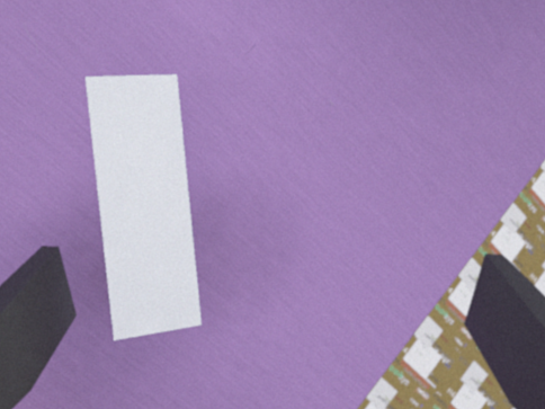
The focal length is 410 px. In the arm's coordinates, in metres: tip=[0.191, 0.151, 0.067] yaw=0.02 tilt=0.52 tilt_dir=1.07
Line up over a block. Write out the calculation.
Block: pixel (143, 203)
Where the gripper would land: (218, 242)
Offset right in the image ≈ -0.032 m
Offset up in the image ≈ 0.018 m
Image right, in the arm's axes = (cos(yaw), sin(yaw)) = (cos(0.02), sin(0.02)) = (1.000, 0.020)
Image up, in the arm's axes = (-sin(yaw), cos(yaw)) = (-0.020, 1.000)
Move = offset right × image right + offset up × image up = -0.032 × (1.000, 0.020) + 0.018 × (-0.020, 1.000) = (-0.032, 0.017) m
Goal = tip + move = (0.191, 0.151) + (-0.032, 0.017) = (0.159, 0.168) m
Distance to move = √((-0.032)² + 0.017²) = 0.036 m
Lined up before the move (within 0.02 m)? 0.036 ≥ 0.02, so no
